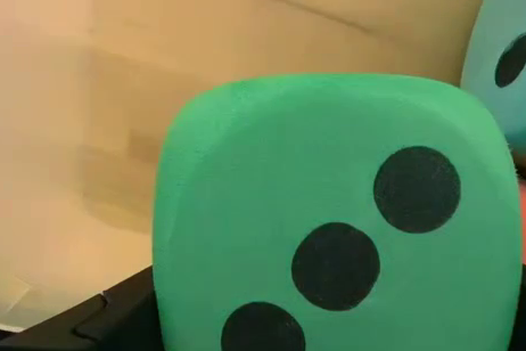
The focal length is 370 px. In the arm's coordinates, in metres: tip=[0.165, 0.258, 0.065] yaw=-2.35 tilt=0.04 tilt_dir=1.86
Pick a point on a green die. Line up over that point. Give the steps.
Green die: at (338, 238)
Spot straight below the gripper: (338, 264)
Error right in the picture ≈ -0.003 m
Error up in the picture ≈ 0.025 m
Picture right, in the arm's axes = (cos(yaw), sin(yaw)) = (cos(-2.35), sin(-2.35)) = (-0.703, -0.711)
Picture up, in the arm's axes = (-sin(yaw), cos(yaw)) = (0.711, -0.703)
Move = error right × picture right + error up × picture up = -0.003 × (-0.703, -0.711) + 0.025 × (0.711, -0.703) = (0.020, -0.015) m
Goal = tip + move = (0.165, 0.258) + (0.020, -0.015) = (0.185, 0.243) m
Length of the move = √(0.020² + (-0.015)²) = 0.025 m
Lined up to begin with (within 0.02 m)? 0.025 ≥ 0.02, so no
